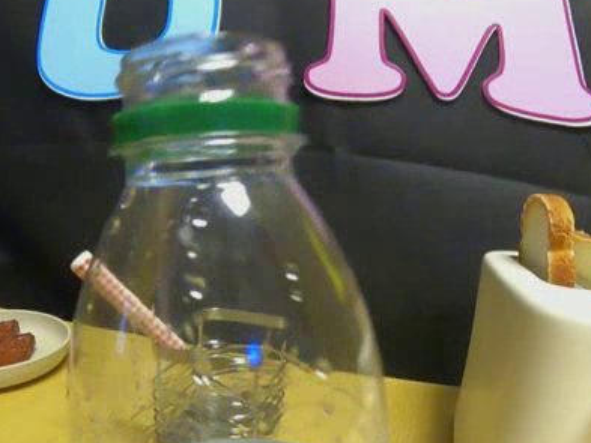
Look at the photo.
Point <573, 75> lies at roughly 475mm from the camera.
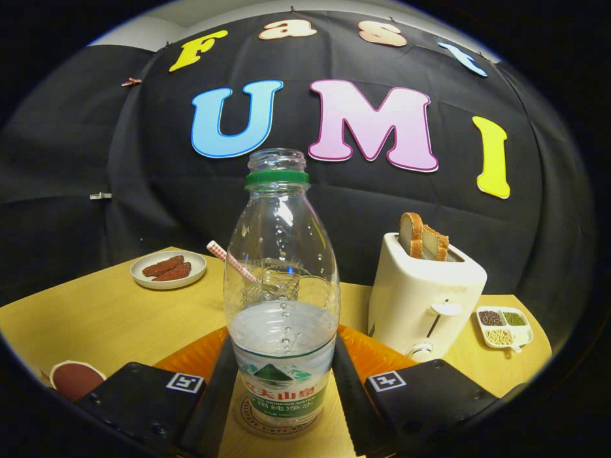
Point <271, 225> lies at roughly 94mm from the camera.
